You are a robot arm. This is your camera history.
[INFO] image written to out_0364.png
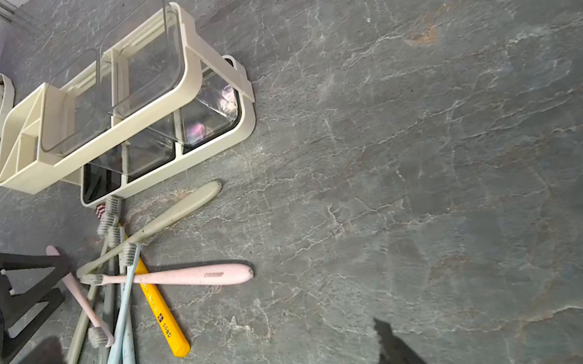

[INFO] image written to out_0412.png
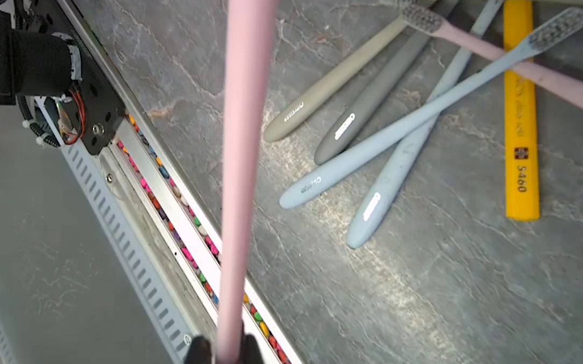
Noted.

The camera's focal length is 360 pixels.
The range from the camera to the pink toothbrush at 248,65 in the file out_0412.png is 0.06 metres.
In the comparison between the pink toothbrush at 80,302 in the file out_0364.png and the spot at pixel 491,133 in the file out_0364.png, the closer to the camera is the spot at pixel 491,133 in the file out_0364.png.
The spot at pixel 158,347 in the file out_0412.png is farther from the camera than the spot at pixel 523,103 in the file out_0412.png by 0.15 metres.
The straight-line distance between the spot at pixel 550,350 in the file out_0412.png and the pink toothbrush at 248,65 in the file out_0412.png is 0.24 metres.
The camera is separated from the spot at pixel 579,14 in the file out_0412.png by 0.20 metres.
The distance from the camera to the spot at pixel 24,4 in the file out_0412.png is 0.36 metres.
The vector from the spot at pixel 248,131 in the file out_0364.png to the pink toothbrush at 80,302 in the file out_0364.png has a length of 0.24 metres.
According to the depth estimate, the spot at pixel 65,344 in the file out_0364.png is 0.36 metres from the camera.
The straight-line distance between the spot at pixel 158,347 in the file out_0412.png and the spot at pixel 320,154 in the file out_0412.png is 0.25 metres.
